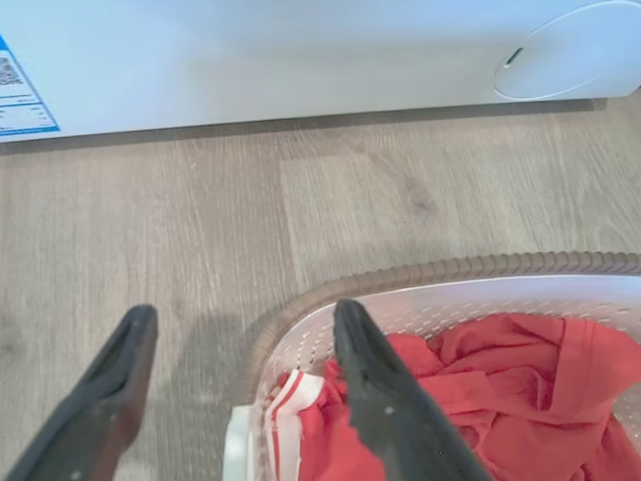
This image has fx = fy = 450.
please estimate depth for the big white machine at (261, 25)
About 28.9 centimeters.
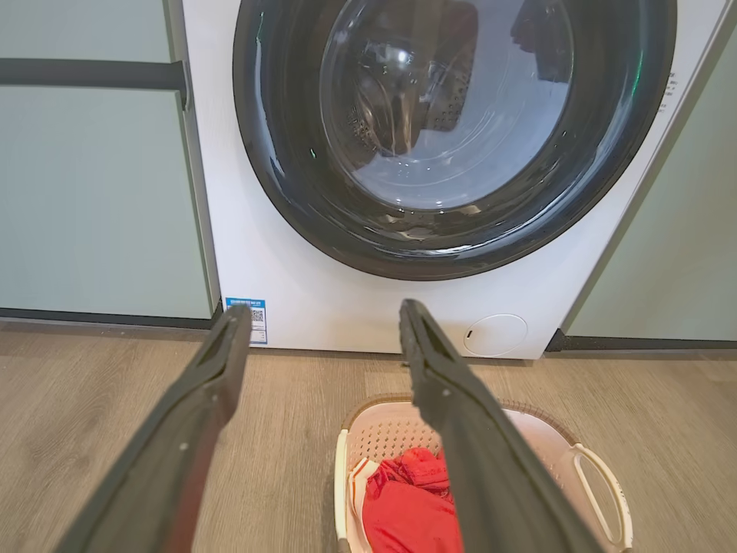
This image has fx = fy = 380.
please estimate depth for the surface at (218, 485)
About 52.1 centimeters.
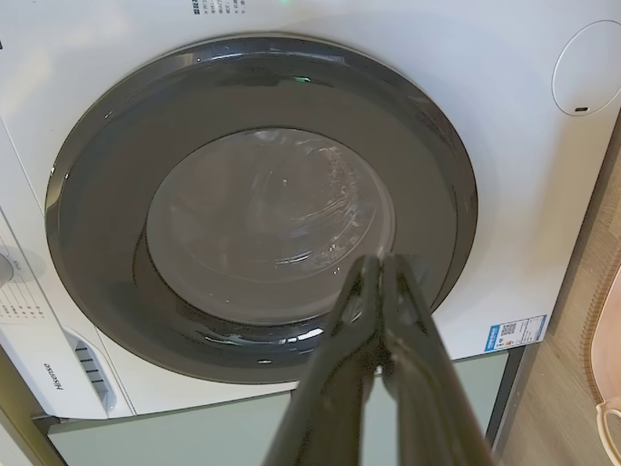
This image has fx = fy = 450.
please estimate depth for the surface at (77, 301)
About 56.1 centimeters.
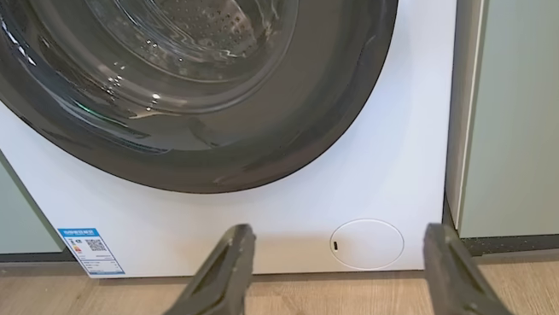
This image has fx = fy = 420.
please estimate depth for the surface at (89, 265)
About 75.6 centimeters.
